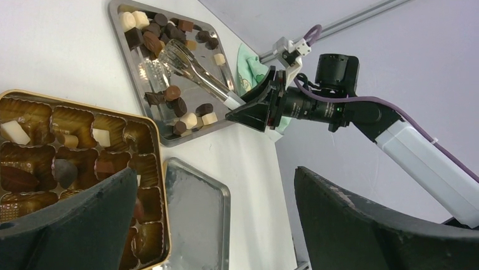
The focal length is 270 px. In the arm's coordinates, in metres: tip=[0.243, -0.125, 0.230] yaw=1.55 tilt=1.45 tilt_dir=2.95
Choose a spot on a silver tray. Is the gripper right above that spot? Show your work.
Silver tray: pixel (152, 76)
Going straight down, the gripper lands at: (33, 218)
Offset right in the image ≈ 0.116 m
Offset up in the image ≈ 0.254 m
Image right, in the arm's axes = (cos(yaw), sin(yaw)) = (cos(1.55), sin(1.55)) = (0.021, 1.000)
Image up, in the arm's axes = (-sin(yaw), cos(yaw)) = (-1.000, 0.021)
Move = offset right × image right + offset up × image up = 0.116 × (0.021, 1.000) + 0.254 × (-1.000, 0.021) = (-0.252, 0.121) m
Goal = tip + move = (0.243, -0.125) + (-0.252, 0.121) = (-0.009, -0.004) m
Distance to move = √((-0.252)² + 0.121²) = 0.280 m
Lined up (within 0.02 m)? 0.280 ≥ 0.02, so no
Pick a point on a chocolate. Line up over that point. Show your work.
Chocolate: pixel (205, 108)
Going straight down, the gripper lands at: (33, 218)
Offset right in the image ≈ 0.251 m
Offset up in the image ≈ 0.257 m
Image right, in the arm's axes = (cos(yaw), sin(yaw)) = (cos(1.55), sin(1.55)) = (0.021, 1.000)
Image up, in the arm's axes = (-sin(yaw), cos(yaw)) = (-1.000, 0.021)
Move = offset right × image right + offset up × image up = 0.251 × (0.021, 1.000) + 0.257 × (-1.000, 0.021) = (-0.252, 0.256) m
Goal = tip + move = (0.243, -0.125) + (-0.252, 0.256) = (-0.009, 0.131) m
Distance to move = √((-0.252)² + 0.256²) = 0.359 m
Lined up before moving (within 0.02 m)? 0.359 ≥ 0.02, so no
